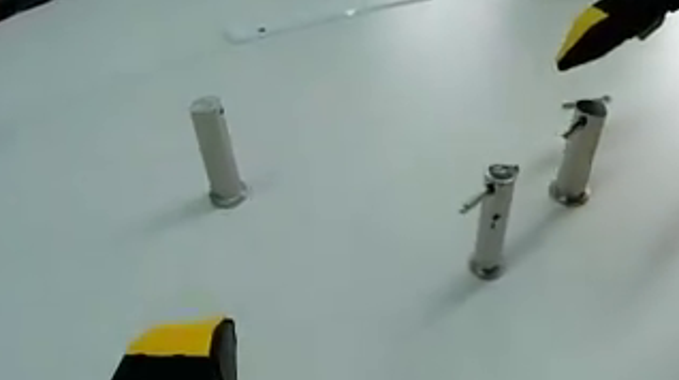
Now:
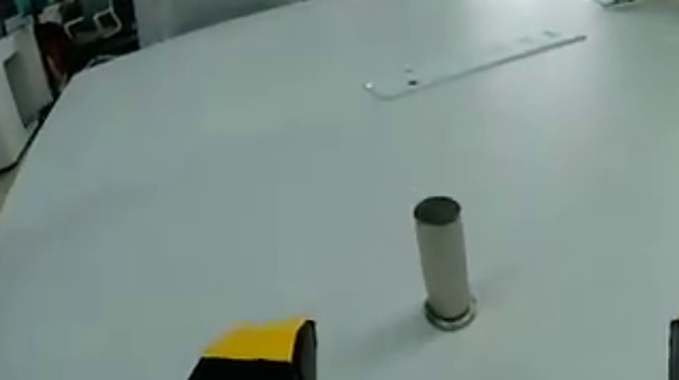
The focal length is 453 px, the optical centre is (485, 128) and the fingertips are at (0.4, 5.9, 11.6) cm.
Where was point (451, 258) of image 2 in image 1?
[218, 146]
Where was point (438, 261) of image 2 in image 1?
[209, 147]
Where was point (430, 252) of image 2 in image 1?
[203, 140]
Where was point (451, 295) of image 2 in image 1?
[223, 179]
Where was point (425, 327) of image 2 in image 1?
[207, 207]
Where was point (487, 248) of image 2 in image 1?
[275, 158]
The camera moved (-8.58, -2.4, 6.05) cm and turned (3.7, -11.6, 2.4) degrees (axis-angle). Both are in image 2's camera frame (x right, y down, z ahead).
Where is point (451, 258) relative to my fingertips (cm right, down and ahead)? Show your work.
In image 1: (218, 146)
Lens distortion: too large to triangulate
Depth by eye ~ 18.2 cm
Right of the camera ~ -1.4 cm
Down from the camera ~ 5.4 cm
From the fingertips = (right, down, depth) - fingertips = (-1.4, 5.4, 18.2) - (0.4, 5.9, 11.6) = (-1.8, -0.5, 6.6) cm
Between the fingers? no
